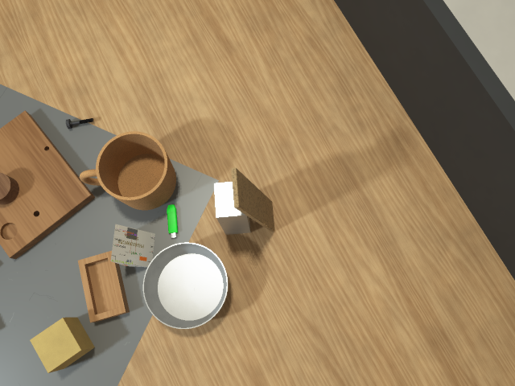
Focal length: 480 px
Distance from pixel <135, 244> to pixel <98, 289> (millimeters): 84
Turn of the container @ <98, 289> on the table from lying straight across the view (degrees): 74
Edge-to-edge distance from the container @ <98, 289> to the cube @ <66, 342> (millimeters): 17
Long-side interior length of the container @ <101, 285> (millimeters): 70
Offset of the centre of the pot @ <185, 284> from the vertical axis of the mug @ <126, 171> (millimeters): 169
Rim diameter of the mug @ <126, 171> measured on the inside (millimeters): 87
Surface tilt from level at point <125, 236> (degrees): 62
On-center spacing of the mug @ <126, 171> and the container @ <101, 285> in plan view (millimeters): 161
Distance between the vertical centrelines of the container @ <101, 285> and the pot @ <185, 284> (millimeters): 119
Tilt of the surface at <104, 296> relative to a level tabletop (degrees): 0
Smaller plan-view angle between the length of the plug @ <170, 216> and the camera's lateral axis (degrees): 83
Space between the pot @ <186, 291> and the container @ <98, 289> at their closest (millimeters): 36
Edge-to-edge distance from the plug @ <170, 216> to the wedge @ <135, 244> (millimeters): 20
